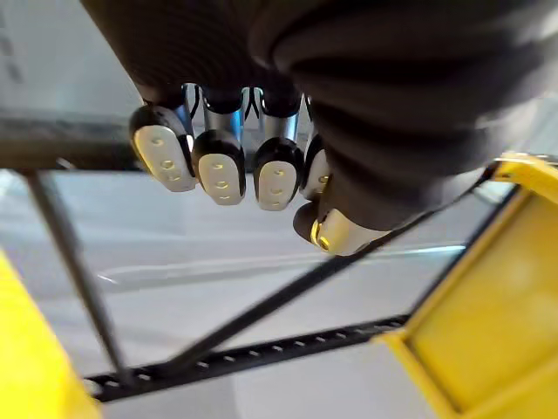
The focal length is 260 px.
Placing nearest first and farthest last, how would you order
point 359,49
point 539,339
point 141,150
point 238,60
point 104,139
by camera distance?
1. point 359,49
2. point 238,60
3. point 141,150
4. point 104,139
5. point 539,339

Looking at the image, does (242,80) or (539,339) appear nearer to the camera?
(242,80)

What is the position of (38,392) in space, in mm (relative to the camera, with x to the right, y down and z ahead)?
(-153, 108, 163)

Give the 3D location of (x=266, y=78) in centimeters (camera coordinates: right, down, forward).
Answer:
(-0.5, -4.0, 7.4)

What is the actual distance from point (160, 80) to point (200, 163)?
0.032 m

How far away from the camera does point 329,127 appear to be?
0.208 feet

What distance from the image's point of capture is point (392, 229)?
0.088 meters

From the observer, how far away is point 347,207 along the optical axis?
0.083 m

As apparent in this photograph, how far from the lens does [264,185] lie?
0.110 meters

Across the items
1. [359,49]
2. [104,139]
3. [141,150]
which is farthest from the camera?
[104,139]

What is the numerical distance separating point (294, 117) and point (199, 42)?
0.154 ft

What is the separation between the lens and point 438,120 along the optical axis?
50 mm

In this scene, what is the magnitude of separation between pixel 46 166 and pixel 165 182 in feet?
0.453

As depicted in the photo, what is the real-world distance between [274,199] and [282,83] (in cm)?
5.1

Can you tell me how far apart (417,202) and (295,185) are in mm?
49

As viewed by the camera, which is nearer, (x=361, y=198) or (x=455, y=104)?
(x=455, y=104)

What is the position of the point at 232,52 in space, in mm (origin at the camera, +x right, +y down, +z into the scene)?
(-13, -41, 66)

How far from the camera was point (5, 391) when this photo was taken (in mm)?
136

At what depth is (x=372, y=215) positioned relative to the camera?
0.082m

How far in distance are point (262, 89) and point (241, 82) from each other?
11 mm

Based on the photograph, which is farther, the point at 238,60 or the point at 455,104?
the point at 238,60

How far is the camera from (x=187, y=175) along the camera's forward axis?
0.377ft

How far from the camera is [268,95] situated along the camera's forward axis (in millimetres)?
90
